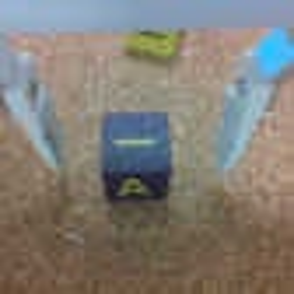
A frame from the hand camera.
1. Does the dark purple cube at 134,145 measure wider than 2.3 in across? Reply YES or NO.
NO
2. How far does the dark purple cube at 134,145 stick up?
1.5 in
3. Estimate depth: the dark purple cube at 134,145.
7.2 in
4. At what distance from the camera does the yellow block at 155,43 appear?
9.9 in
